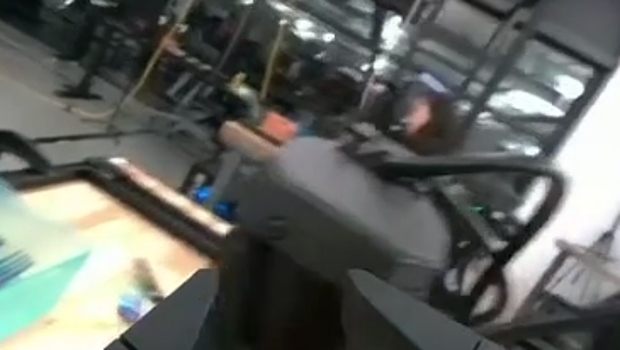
the point at [558, 36] z-depth (m)	4.59
the point at [124, 250] camera depth (m)	0.64
measured depth of the point at [197, 250] (m)	0.76
the point at [406, 289] range from camera (m)	0.15
the point at [343, 2] depth value (m)	4.39
